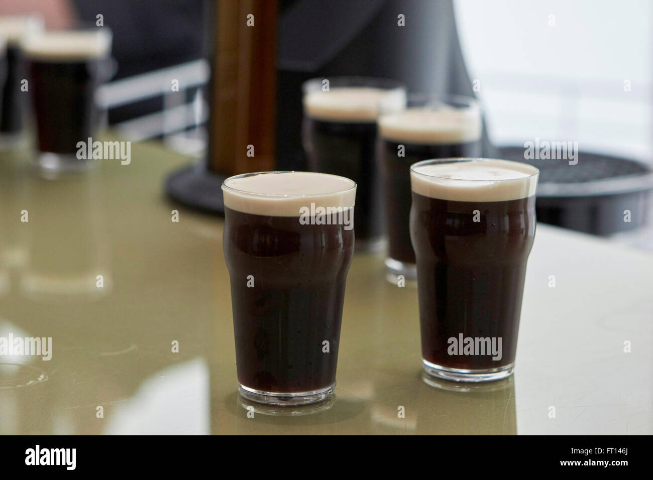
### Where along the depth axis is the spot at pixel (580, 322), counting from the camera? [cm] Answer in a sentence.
The estimated depth of the spot at pixel (580, 322) from the camera is 93.4 cm.

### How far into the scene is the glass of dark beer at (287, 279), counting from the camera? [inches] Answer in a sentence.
From where the picture was taken, the glass of dark beer at (287, 279) is about 30.2 in away.

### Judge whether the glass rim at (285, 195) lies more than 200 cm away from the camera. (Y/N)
N.

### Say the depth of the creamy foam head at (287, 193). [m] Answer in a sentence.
The creamy foam head at (287, 193) sits 0.788 m from the camera.

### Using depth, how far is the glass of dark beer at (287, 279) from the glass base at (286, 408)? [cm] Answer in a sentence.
In the real scene, the glass of dark beer at (287, 279) and the glass base at (286, 408) are separated by 7.5 cm, point to point.

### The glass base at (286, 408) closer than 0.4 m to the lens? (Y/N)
N.

